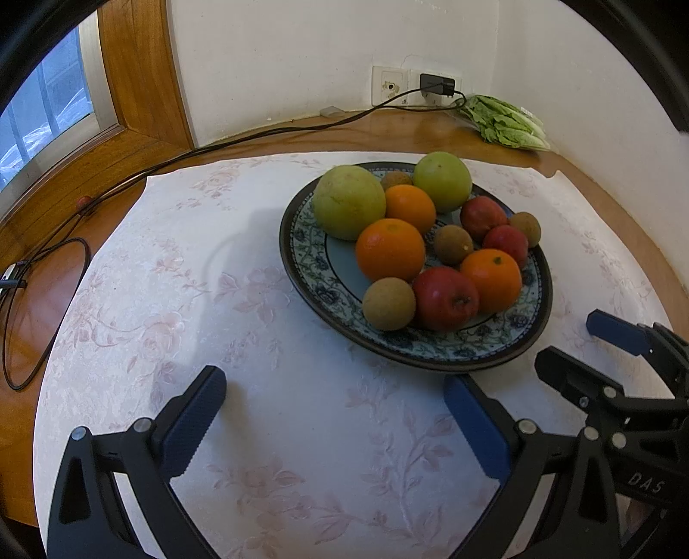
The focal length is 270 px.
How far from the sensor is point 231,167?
0.822 ft

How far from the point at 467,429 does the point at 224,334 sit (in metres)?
0.118

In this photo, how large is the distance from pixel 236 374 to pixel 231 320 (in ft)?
0.099

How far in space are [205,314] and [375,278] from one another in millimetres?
93

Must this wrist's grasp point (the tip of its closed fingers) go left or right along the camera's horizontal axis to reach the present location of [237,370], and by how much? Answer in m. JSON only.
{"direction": "left", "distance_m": 0.045}

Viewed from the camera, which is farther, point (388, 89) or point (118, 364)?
point (388, 89)

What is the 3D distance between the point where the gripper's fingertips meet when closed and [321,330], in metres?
0.017

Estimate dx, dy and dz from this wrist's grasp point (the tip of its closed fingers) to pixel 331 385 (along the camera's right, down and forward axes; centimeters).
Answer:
(-0.1, 0.6, -1.9)

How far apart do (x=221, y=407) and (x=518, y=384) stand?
14.5 cm

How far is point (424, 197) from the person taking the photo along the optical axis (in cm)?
14.8

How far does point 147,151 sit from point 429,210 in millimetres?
381

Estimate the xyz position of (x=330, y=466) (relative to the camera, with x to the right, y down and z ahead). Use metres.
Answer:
(-0.001, 0.070, 0.089)

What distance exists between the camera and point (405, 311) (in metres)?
0.106

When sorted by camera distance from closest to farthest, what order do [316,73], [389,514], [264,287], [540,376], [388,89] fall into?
[389,514]
[540,376]
[264,287]
[316,73]
[388,89]

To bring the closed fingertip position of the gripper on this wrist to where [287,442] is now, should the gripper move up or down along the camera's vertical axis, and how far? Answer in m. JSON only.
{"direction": "down", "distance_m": 0.027}

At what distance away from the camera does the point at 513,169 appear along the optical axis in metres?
0.262

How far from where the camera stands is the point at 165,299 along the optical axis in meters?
0.140

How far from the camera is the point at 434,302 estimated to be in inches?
4.08

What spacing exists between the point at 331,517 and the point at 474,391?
0.074 metres

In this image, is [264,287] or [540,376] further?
[264,287]

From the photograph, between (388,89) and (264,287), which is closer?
(264,287)

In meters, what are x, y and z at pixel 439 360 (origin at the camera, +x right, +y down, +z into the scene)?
(0.044, 0.028, 0.101)

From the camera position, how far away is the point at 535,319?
0.112 m

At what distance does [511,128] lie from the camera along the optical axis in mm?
327

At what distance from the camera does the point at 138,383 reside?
10.6 cm

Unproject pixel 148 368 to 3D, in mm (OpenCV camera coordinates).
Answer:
(-98, 40, 112)

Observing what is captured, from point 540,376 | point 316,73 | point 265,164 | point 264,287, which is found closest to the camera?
point 540,376
